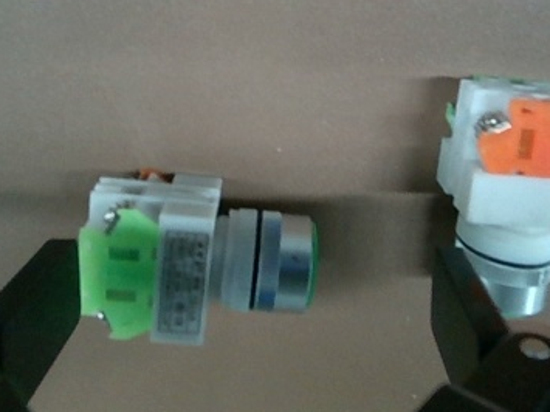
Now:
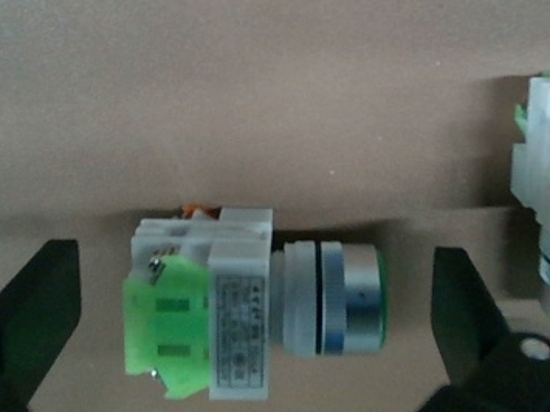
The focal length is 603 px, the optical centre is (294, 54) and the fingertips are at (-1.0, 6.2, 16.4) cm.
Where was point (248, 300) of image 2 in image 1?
[193, 254]
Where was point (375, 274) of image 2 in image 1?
[309, 242]
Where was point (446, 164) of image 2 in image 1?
[382, 151]
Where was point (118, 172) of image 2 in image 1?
[83, 133]
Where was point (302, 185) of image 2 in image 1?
[251, 159]
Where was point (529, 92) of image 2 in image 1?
[458, 92]
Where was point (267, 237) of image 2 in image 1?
[214, 201]
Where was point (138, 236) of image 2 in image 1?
[97, 191]
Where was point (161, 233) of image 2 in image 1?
[118, 190]
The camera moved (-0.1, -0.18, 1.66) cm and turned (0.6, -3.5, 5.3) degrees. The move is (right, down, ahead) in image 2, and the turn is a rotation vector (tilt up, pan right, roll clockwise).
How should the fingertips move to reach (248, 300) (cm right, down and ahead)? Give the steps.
Same point in image 1: (193, 254)
Lens distortion: small
With the camera's turn undone = (193, 254) rotated by (-0.6, 3.5, -5.3) degrees = (249, 266)
Parallax in y = 266 - 300 = -34 px
Pixels from centre = 266 - 54 = 212 px
Depth = (focal length * move down - pixels from centre * move ahead) / parallax = (603 * (-0.18) - 212 * 1.66) / (-34) = (-108.54 - 351.92) / (-34) = -460.46 / (-34) = 13.5 cm
Right of the camera = (x - centre x) * depth / focal length = (248 - 294) * 13.5 / 603 = -1.0 cm
Down from the camera = (y - centre y) * depth / focal length = (300 - 54) * 13.5 / 603 = 5.5 cm
Offset = (right, down, depth) - fingertips = (-1.0, 5.5, 13.5) - (-1.0, 6.2, 16.4) = (0.0, -0.7, -2.9) cm
Between the fingers? maybe
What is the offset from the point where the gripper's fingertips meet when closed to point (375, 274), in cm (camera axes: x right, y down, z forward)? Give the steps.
Same point in image 1: (309, 242)
Lens distortion: small
With the camera's turn undone = (309, 242) rotated by (-0.6, 3.5, -5.3) degrees = (364, 246)
Parallax in y = 246 - 274 = -28 px
Pixels from centre = 246 - 54 = 192 px
Depth = (focal length * move down - pixels from centre * move ahead) / parallax = (603 * (-0.18) - 192 * 1.66) / (-28) = (-108.54 - 318.72) / (-28) = -427.26 / (-28) = 15.3 cm
Right of the camera = (x - centre x) * depth / focal length = (375 - 294) * 15.3 / 603 = 2.1 cm
Down from the camera = (y - centre y) * depth / focal length = (274 - 54) * 15.3 / 603 = 5.6 cm
Offset = (right, down, depth) - fingertips = (2.1, 5.6, 15.3) - (-1.0, 6.2, 16.4) = (3.1, -0.6, -1.1) cm
Between the fingers? maybe
